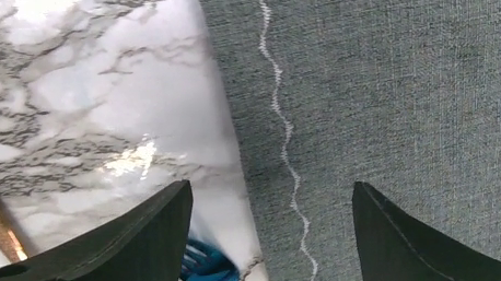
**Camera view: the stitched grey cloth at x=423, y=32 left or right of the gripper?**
right

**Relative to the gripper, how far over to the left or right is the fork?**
0.030 m left

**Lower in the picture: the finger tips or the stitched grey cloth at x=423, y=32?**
the finger tips

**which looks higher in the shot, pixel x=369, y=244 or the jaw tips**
the jaw tips

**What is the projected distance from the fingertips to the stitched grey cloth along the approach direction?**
0.057 m

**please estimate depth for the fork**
0.197 m

